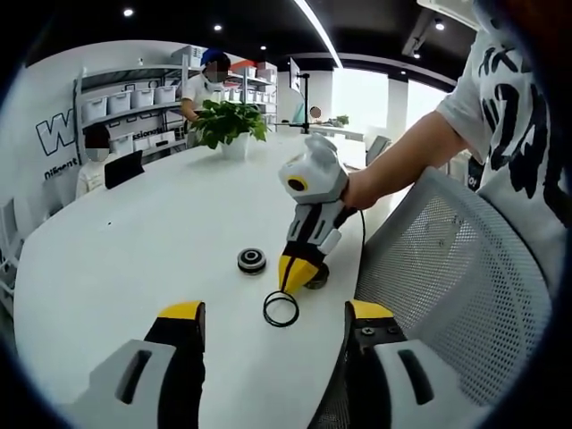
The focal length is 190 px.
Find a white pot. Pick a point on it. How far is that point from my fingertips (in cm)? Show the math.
Where the fingertips would meet: at (288, 305), depth: about 11.6 cm
White pot: at (235, 151), depth: about 84.8 cm
Forward = object depth - fingertip depth = 84.8 - 11.6 = 73.2 cm
Right of the fingertips: about -23.2 cm
Down from the fingertips: about -37.4 cm
Distance = sqrt(forward^2 + right^2 + down^2) = sqrt(73.2^2 + (-23.2)^2 + (-37.4)^2) = 85.4 cm
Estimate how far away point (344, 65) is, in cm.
385.2
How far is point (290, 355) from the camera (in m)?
0.167
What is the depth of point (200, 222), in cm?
38.6
